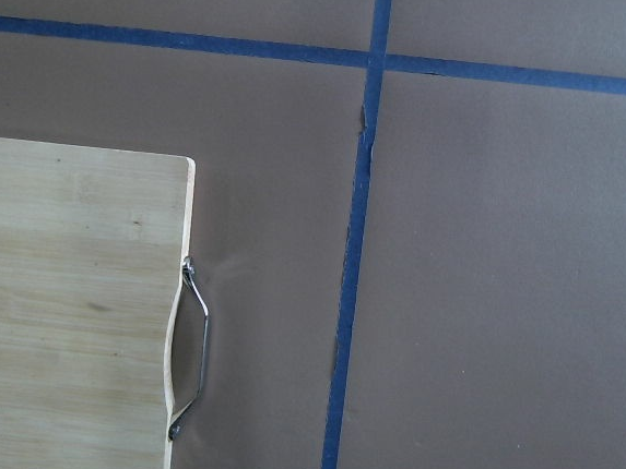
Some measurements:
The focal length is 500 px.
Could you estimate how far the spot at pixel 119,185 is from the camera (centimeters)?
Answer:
Close to 31.4 cm.
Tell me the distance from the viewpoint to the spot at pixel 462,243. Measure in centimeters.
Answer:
The camera is 32.9 cm from the spot at pixel 462,243.
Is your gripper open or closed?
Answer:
Can't tell; the gripper isn't in view
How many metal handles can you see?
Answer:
One
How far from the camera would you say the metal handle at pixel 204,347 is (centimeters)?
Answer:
That's 33.1 cm.
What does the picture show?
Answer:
A pale wooden board or tray with a metal handle on its edge lies on a brownish-grey surface marked with crossing strips of blue tape.
